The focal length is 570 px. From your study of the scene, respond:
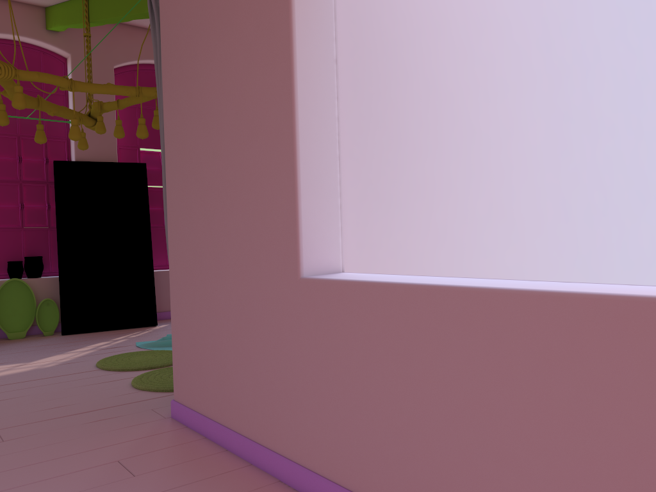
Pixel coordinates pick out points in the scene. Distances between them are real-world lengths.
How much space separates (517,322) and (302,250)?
3.51 ft

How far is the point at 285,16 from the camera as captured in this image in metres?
2.42

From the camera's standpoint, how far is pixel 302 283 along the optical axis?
2.39 m

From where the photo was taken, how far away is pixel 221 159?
9.60 feet

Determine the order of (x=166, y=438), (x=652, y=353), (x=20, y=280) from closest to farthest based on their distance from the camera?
(x=652, y=353), (x=166, y=438), (x=20, y=280)

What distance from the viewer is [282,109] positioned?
96.9 inches

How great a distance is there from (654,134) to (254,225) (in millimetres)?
3749

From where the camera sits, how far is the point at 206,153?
3.06 metres

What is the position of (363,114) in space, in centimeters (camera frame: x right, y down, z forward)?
(17, -66, 273)

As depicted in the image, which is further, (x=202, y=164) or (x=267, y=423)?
(x=202, y=164)

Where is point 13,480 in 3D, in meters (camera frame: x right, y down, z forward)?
(-1.47, 1.07, 2.65)

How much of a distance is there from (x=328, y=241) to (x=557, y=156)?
2081 mm

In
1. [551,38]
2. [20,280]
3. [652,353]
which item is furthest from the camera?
[20,280]

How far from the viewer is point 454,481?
1.78m

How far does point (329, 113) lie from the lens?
8.23 ft

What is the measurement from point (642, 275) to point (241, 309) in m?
3.43

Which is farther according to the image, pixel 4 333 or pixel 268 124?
pixel 4 333

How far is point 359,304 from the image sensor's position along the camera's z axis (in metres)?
2.11

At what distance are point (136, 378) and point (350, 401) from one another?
2.85 m

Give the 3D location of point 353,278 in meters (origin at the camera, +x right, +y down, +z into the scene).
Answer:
(0.10, 0.10, 2.22)

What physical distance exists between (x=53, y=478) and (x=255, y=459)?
95cm

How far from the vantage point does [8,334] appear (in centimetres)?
674

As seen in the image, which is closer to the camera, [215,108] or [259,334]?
[259,334]
